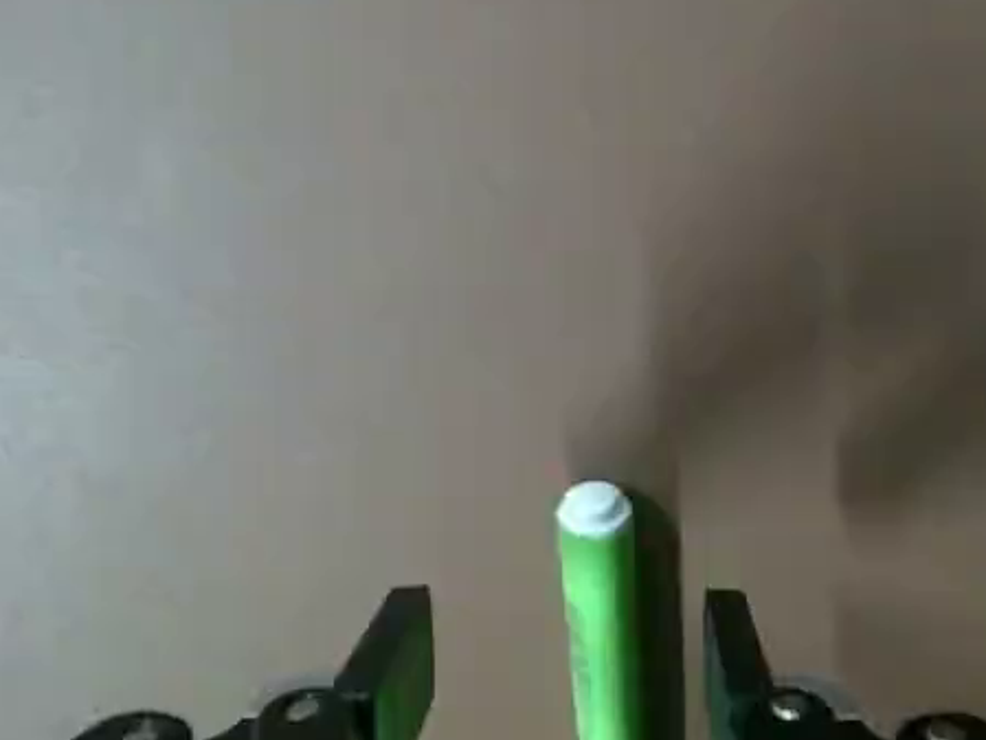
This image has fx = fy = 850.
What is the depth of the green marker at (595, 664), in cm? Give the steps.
Real size ≈ 1.4 cm
Endpoints: (572, 666), (638, 662)
Size in pixels = sqrt((638 - 572)^2 + (666 - 662)^2) = 66 px
Distance = focal length * real size / size in pixels = 850 * 1.4 / 66 = 18.0 cm
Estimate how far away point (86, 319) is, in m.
0.164
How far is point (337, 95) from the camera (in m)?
0.148
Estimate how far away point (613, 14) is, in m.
0.142
